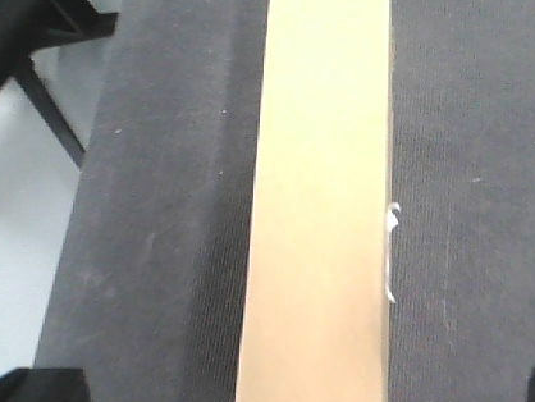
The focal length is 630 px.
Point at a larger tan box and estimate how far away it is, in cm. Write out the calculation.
Position in the image: (311, 384)
Opposite edges: (252, 222), (384, 225)
Apparent span = √((384 - 252)² + (225 - 222)²) = 132 px
Physical span ≈ 4.5 cm
Distance = focal length × physical span / apparent span = 630 × 4.5 / 132 = 21.5 cm
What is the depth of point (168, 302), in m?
0.38
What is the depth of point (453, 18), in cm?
41.5
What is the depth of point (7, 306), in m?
1.06
